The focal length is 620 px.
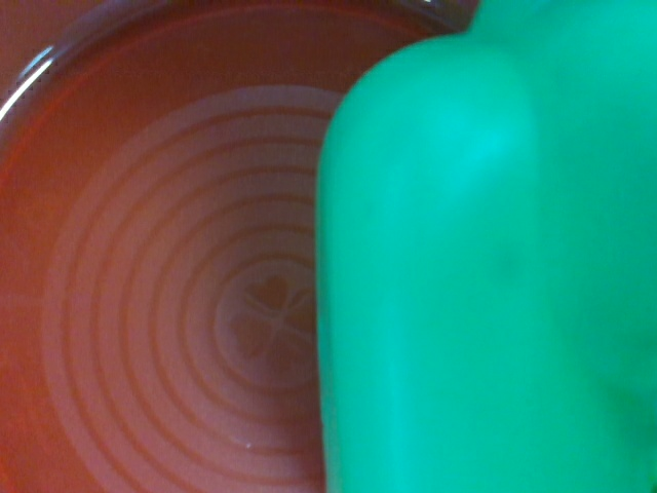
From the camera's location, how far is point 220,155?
147 millimetres

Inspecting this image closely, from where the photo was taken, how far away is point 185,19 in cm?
14.6

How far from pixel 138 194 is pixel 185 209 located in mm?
12

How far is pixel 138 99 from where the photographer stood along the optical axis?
5.79 inches

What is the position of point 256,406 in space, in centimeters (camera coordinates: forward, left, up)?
(14.6, 1.7, -3.7)

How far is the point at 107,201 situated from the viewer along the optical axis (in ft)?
0.483

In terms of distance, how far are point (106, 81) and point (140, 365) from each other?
6.7 centimetres

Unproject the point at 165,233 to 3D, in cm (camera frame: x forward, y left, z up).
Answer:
(14.7, 3.9, 0.3)

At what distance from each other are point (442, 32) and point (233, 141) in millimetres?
55

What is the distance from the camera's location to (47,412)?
0.147 m

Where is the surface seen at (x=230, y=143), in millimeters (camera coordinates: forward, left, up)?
(147, 23, 24)

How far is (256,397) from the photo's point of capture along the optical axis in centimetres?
14.6

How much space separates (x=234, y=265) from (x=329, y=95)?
46mm

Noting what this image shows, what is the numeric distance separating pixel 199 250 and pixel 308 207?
2.7 centimetres

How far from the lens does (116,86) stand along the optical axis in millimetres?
147

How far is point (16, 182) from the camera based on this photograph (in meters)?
0.147

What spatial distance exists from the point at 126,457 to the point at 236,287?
0.155 ft

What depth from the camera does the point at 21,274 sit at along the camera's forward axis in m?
0.148
